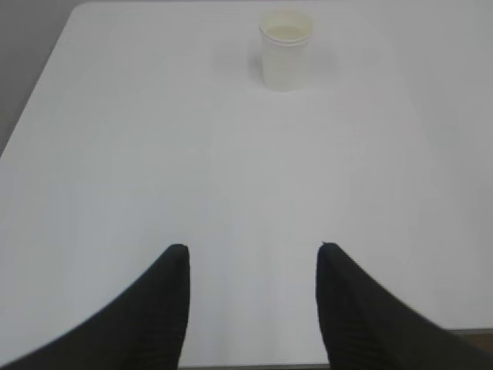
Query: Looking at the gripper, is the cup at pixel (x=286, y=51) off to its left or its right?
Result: right
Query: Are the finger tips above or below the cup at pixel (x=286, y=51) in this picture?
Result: below
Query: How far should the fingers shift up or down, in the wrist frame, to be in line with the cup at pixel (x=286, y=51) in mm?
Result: 44mm up
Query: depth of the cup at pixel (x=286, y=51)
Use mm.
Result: 476mm
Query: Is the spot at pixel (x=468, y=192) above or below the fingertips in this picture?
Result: above
